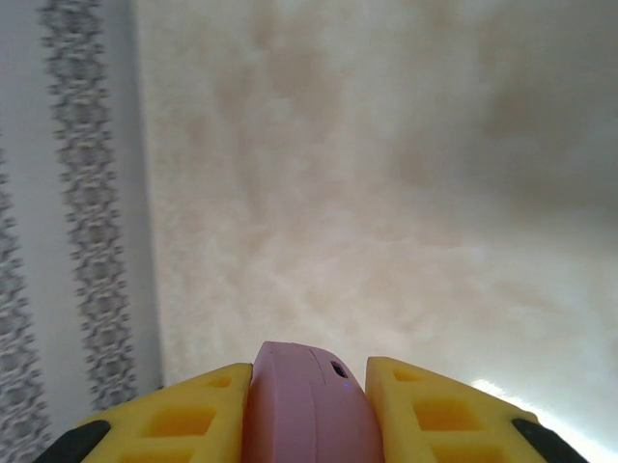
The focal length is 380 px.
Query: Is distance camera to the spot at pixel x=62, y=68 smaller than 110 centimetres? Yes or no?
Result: Yes
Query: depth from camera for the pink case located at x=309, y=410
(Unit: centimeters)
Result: 7.3 centimetres
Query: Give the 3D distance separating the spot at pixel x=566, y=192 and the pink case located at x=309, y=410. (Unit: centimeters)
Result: 9.9 centimetres
